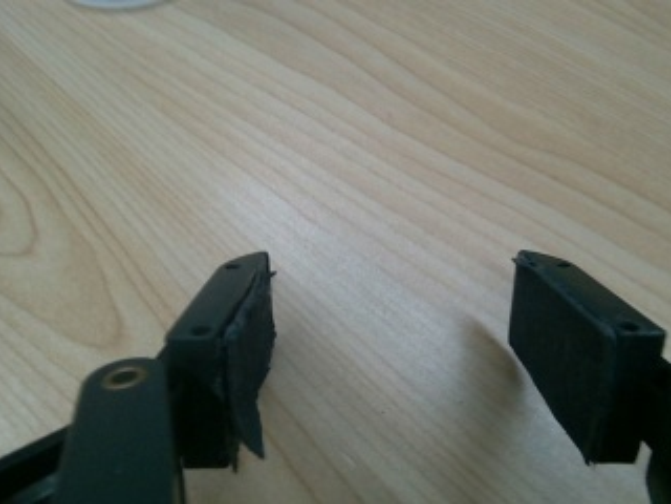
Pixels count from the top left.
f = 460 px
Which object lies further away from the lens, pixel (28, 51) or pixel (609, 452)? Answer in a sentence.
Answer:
The farther one is pixel (28, 51).
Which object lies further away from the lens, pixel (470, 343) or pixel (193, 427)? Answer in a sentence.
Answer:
The farther one is pixel (470, 343).
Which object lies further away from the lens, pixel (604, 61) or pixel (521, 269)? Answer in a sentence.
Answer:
The farther one is pixel (604, 61).
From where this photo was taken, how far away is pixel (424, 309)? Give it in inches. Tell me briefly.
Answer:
Approximately 4.6 inches.
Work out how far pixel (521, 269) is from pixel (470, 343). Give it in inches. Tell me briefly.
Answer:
Straight line: 1.2 inches.
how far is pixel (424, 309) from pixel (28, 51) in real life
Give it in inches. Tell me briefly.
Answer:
~6.4 inches
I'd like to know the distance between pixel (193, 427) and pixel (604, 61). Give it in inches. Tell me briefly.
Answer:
7.4 inches or so.
